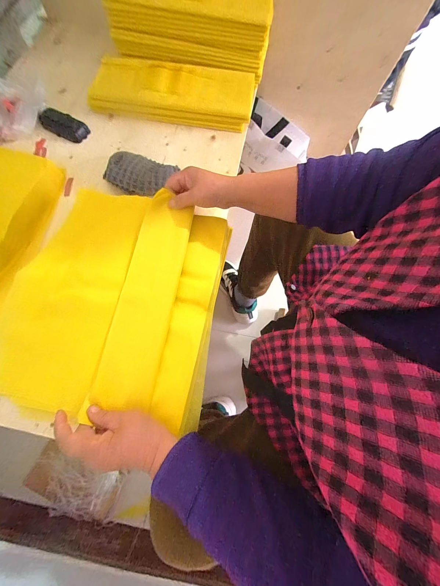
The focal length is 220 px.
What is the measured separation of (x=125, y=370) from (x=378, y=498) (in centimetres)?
29.8

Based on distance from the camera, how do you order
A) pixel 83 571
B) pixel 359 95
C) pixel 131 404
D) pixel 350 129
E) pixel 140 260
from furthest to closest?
pixel 350 129 > pixel 359 95 > pixel 83 571 > pixel 140 260 > pixel 131 404

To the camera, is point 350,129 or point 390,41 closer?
point 390,41

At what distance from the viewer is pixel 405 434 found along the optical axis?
13.0 centimetres

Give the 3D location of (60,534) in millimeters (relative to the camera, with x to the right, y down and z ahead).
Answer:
(-422, 640, 570)

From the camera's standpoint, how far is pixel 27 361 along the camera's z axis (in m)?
0.314

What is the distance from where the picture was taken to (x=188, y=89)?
500mm

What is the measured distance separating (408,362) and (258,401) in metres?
0.276

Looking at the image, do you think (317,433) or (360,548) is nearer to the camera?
(360,548)

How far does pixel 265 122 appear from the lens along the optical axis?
2.573ft

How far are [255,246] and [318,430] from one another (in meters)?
0.412

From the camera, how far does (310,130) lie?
79.5 centimetres

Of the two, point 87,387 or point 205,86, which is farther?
point 205,86

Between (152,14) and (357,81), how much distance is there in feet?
1.939

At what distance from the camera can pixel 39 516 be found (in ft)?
1.998

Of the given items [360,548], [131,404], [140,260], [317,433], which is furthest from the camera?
[140,260]

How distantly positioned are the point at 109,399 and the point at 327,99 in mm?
1012

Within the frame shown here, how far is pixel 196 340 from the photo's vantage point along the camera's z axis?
353 millimetres

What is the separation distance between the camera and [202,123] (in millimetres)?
519

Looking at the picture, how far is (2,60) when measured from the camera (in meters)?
0.643

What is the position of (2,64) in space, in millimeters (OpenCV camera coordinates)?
(-653, -687, 648)

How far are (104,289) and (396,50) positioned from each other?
95.4 centimetres

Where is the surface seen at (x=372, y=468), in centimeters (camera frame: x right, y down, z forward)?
(10.0, 11.5, 14.0)
